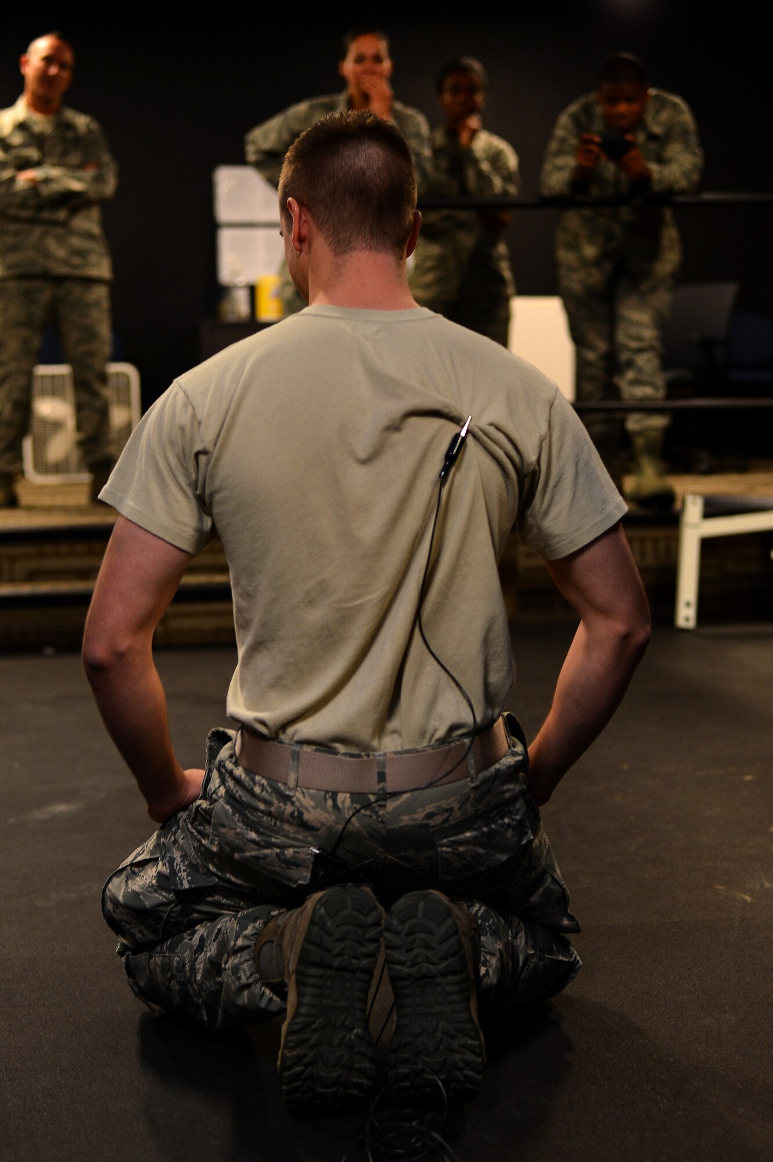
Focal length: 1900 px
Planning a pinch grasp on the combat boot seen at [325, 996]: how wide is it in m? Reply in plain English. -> Edge to edge, the combat boot seen at [325, 996] spans 0.12 meters.
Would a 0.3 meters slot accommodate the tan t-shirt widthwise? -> no
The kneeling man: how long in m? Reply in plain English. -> A ruler laid along the kneeling man would read about 1.18 meters.
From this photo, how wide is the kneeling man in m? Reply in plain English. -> The span of the kneeling man from edge to edge is 0.66 meters.
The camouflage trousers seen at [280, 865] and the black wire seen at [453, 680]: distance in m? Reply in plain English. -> Measured in 3D, the distance from the camouflage trousers seen at [280, 865] to the black wire seen at [453, 680] is 0.31 meters.
